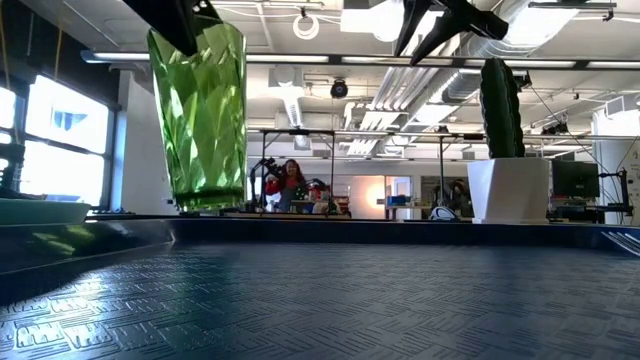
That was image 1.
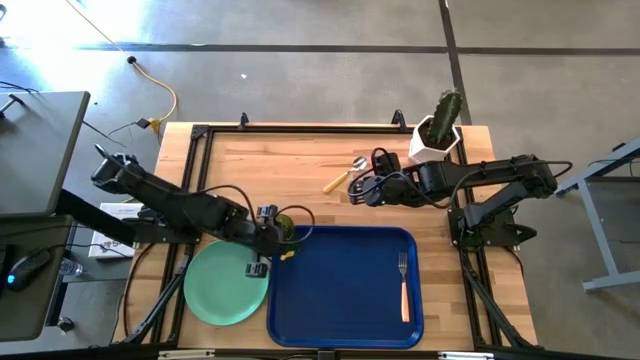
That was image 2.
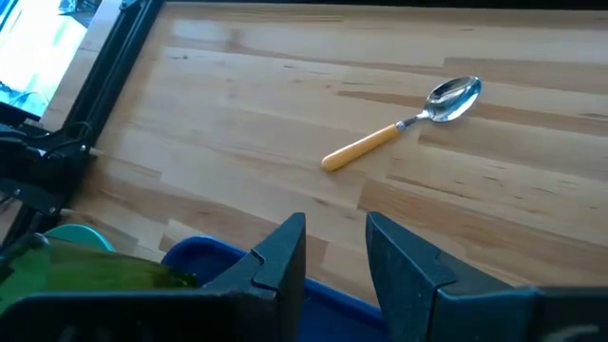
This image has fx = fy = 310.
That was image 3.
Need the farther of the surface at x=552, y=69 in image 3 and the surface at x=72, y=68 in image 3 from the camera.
the surface at x=72, y=68 in image 3
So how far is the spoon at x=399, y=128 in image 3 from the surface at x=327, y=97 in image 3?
approximately 10.6 centimeters
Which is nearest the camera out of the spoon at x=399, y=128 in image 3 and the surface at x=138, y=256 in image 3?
the spoon at x=399, y=128 in image 3
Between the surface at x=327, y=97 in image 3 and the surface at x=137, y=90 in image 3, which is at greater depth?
the surface at x=137, y=90 in image 3
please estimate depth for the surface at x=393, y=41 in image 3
approximately 39.5 centimeters
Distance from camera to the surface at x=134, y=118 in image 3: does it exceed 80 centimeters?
no
